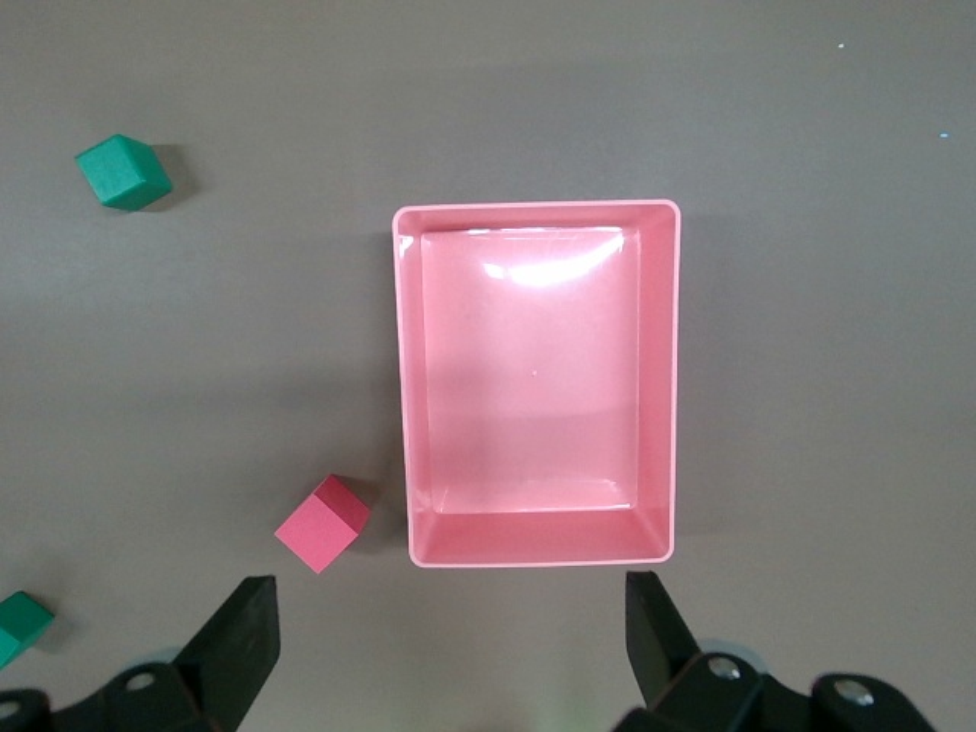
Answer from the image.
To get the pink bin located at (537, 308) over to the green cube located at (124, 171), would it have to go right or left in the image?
left

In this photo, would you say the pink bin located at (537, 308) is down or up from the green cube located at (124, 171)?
down

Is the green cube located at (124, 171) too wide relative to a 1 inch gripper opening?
yes

